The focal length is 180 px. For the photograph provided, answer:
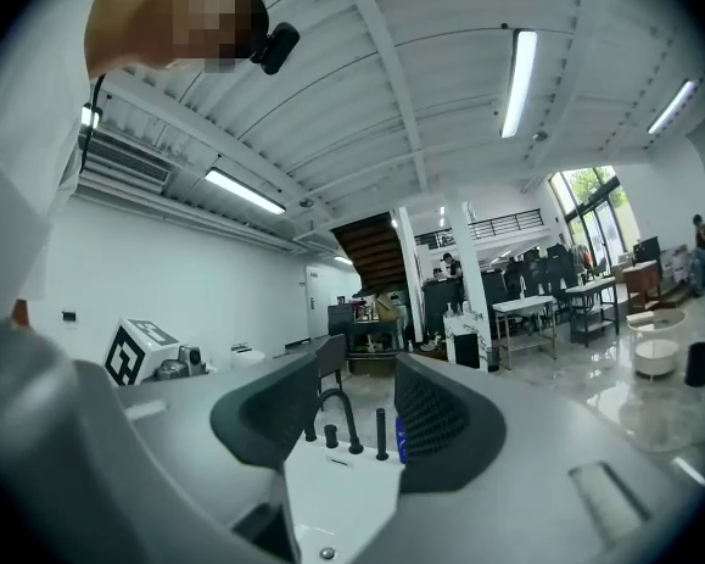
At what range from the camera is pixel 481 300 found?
220.1 cm

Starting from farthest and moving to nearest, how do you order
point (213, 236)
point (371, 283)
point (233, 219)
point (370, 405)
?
1. point (371, 283)
2. point (233, 219)
3. point (213, 236)
4. point (370, 405)

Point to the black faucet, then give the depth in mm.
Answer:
(352, 431), 564 mm

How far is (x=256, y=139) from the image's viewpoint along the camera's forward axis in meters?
1.540

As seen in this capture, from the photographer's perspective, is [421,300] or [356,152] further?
[421,300]

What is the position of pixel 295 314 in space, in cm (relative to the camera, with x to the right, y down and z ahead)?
(-142.0, 82.7, 445.9)

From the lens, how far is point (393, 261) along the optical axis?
164.66 inches

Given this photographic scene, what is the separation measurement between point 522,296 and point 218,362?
475.7 cm

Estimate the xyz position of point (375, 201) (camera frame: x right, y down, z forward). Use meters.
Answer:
(0.399, -1.382, 2.974)

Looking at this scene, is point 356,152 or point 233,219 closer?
point 356,152

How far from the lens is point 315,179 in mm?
2420

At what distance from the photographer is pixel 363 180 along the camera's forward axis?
2568 millimetres

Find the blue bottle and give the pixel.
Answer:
(399, 437)

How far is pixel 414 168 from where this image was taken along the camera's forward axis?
235.7cm

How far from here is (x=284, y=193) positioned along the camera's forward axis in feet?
8.508

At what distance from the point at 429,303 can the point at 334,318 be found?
1.667 m

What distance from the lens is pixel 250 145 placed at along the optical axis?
5.246 feet

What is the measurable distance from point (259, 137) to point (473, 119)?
2422mm

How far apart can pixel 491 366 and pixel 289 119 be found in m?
3.704
